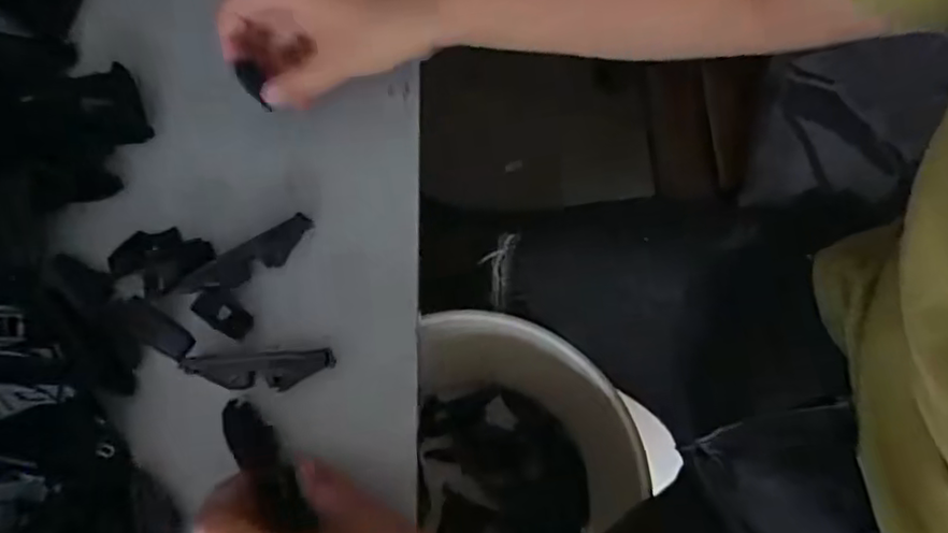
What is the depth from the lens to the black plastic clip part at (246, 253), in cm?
38.0
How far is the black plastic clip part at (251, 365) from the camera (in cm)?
36.2
